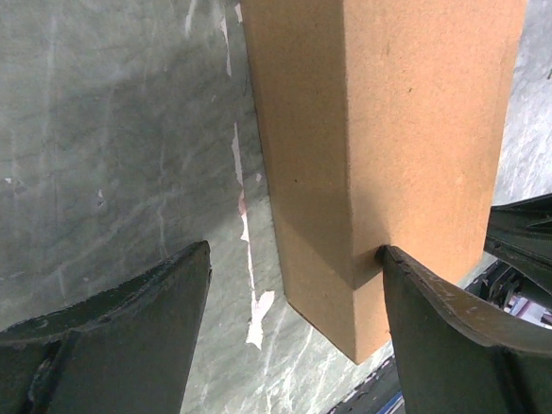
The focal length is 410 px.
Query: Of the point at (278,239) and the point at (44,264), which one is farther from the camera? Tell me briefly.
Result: It would be the point at (278,239).
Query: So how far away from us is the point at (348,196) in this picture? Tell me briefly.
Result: Maybe 124 mm.
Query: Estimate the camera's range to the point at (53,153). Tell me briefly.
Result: Approximately 114 mm.
